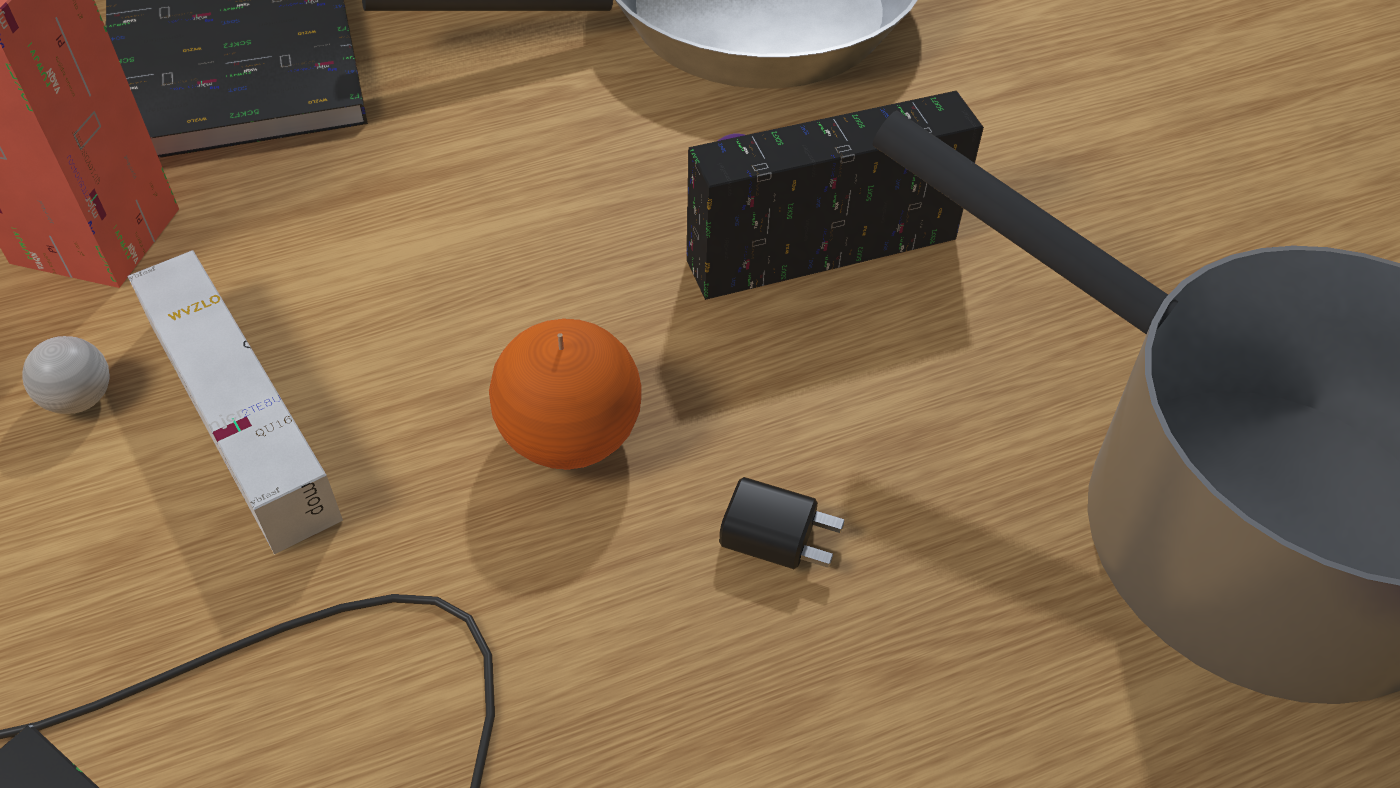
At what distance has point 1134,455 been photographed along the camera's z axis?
0.605 meters

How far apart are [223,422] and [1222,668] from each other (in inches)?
20.22

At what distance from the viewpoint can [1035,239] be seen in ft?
2.087

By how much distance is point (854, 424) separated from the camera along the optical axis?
28.11 inches

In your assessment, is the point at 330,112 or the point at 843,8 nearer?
the point at 330,112

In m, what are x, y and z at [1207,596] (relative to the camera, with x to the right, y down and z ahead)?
(0.235, 0.094, 0.588)

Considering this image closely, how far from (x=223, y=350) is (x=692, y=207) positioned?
0.896 feet

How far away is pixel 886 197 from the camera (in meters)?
0.754

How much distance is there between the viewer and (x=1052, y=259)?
0.636 m

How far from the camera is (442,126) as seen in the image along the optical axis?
86.7 cm

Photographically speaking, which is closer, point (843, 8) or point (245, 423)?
point (245, 423)

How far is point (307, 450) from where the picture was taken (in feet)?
2.107

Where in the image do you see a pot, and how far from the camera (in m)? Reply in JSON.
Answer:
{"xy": [1258, 425], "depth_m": 0.714}

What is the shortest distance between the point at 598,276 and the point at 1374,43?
24.41 inches

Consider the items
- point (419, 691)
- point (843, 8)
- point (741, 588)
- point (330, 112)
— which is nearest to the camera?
point (419, 691)

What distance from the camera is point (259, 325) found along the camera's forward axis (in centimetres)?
75.1

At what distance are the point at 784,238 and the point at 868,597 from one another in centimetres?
22.6

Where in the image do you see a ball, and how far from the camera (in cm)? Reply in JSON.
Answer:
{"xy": [65, 375], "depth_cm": 67.7}

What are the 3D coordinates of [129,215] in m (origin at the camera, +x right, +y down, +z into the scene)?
(-0.342, -0.107, 0.760)
